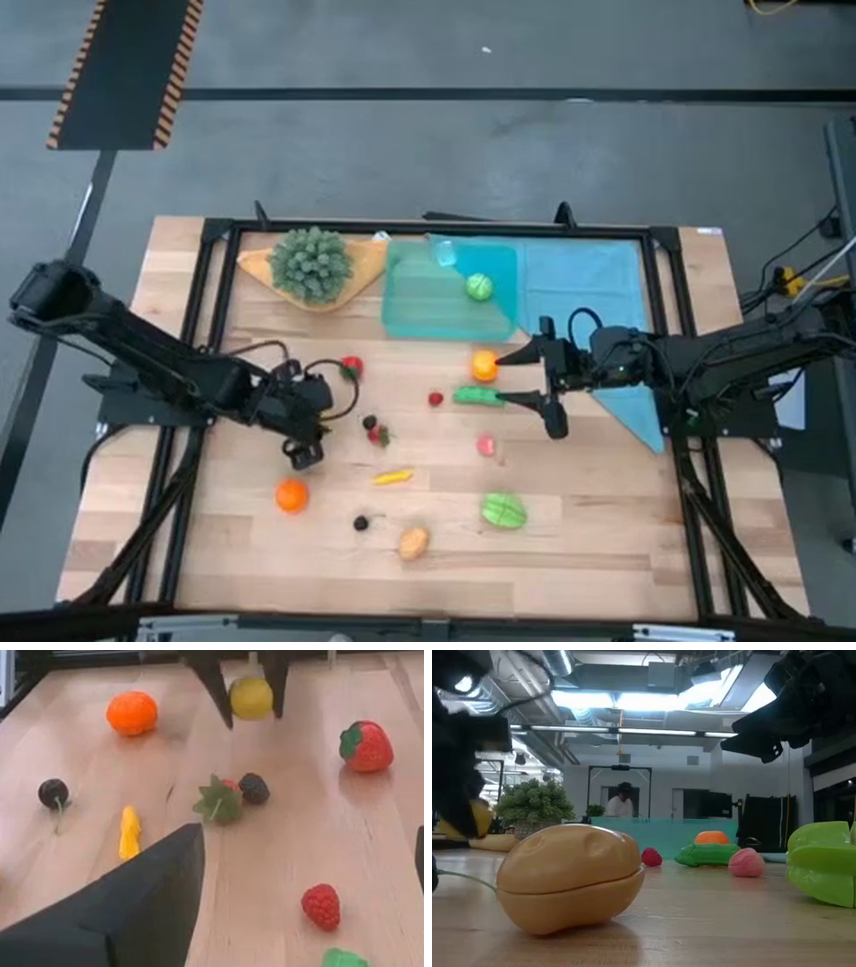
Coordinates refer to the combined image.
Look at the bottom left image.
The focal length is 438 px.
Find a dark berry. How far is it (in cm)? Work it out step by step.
Pixel: (252, 787)
Edge pixels: (246, 773), (261, 805)
Size in the image = √((261 − 246)² + (805 − 773)²) = 35 px
Real size ≈ 2.9 cm
Depth = focal length × real size / size in the image = 438 × 2.9 / 35 = 36.3 cm
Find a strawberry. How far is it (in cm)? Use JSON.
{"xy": [368, 747], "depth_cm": 37.5}
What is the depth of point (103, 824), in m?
0.360
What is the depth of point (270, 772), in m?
0.405
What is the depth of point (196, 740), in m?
0.454
